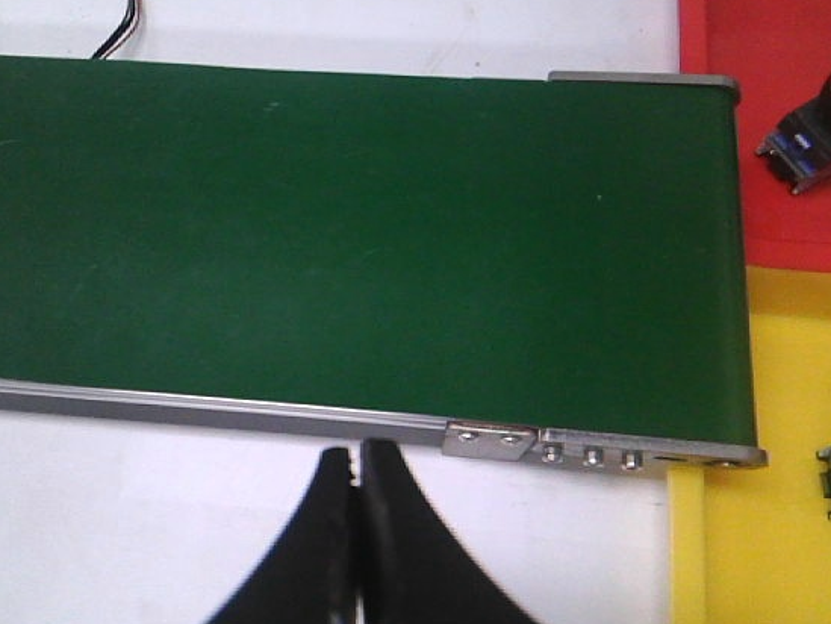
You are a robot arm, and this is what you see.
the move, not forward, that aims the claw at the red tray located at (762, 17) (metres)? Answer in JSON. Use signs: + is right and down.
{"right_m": 0.215, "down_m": -0.071}
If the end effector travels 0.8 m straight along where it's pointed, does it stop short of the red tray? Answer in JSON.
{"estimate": false}
